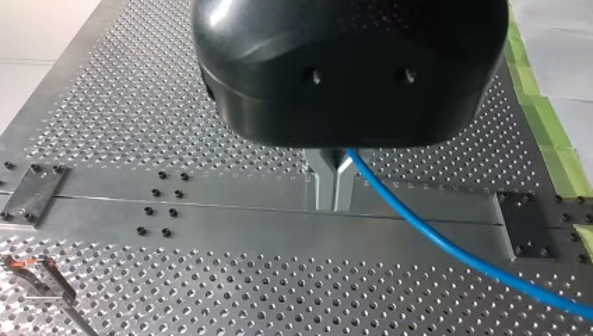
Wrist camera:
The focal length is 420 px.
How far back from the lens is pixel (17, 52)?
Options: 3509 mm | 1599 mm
1599 mm
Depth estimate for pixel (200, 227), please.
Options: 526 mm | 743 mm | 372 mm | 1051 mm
526 mm
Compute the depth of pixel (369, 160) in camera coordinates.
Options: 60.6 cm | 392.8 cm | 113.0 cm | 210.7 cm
60.6 cm
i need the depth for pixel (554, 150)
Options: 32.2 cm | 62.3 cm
62.3 cm
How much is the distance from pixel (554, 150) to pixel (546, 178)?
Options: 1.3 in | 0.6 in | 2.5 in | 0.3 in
2.5 in
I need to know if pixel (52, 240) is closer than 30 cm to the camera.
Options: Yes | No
No
